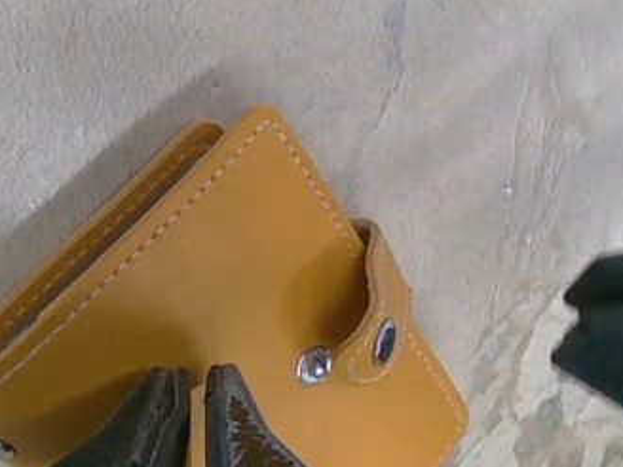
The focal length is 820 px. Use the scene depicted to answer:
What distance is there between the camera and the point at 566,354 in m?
0.134

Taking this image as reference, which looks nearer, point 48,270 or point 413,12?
point 48,270

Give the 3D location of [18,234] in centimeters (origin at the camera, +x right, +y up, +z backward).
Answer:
(-5.2, 0.0, -14.0)

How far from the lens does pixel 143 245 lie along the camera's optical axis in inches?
5.44

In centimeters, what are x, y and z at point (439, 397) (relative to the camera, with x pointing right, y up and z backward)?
(3.0, -3.9, -19.5)

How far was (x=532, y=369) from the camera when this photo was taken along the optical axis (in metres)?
0.257

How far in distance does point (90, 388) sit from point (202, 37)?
0.223ft

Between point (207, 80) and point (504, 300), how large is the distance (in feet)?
0.394

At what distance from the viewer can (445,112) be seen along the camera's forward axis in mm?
201

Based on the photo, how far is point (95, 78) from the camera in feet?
0.466

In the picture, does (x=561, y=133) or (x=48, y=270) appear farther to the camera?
(x=561, y=133)

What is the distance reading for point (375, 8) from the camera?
0.585 feet

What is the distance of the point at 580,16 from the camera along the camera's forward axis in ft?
0.734

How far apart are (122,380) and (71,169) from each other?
3.9 centimetres

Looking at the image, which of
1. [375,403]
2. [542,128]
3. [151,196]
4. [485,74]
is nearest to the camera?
[151,196]

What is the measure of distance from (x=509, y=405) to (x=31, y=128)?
17.5 centimetres

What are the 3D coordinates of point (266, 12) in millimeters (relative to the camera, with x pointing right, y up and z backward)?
(-9, 43, -161)

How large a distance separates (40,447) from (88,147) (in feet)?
0.176

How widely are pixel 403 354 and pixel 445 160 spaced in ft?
0.170

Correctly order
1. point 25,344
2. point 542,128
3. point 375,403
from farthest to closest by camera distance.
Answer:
point 542,128 > point 375,403 > point 25,344

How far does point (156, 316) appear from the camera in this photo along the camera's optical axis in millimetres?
143

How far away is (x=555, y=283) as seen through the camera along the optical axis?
0.251 m

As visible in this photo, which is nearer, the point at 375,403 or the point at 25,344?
the point at 25,344
